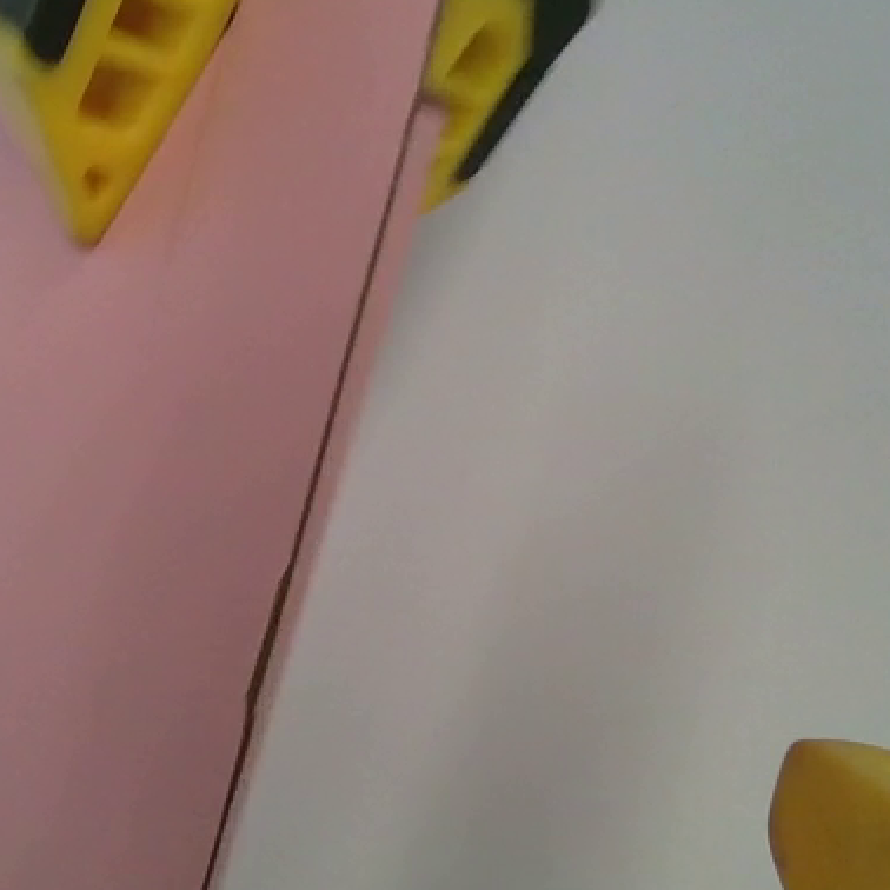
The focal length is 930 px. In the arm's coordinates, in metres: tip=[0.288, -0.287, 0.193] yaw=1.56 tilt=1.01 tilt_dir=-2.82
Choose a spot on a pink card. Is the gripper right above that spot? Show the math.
Pink card: pixel (133, 410)
Where the gripper would land: (648, 856)
Offset right in the picture ≈ -0.032 m
Offset up in the picture ≈ 0.052 m
Picture right, in the arm's axes = (cos(yaw), sin(yaw)) = (cos(1.56), sin(1.56)) = (0.011, 1.000)
Picture up, in the arm's axes = (-sin(yaw), cos(yaw)) = (-1.000, 0.011)
Move = offset right × picture right + offset up × picture up = -0.032 × (0.011, 1.000) + 0.052 × (-1.000, 0.011) = (-0.052, -0.031) m
New position = tip + move = (0.288, -0.287) + (-0.052, -0.031) = (0.236, -0.318) m
Distance to move = √((-0.052)² + (-0.031)²) = 0.061 m
Lined up (within 0.02 m)? 0.061 ≥ 0.02, so no
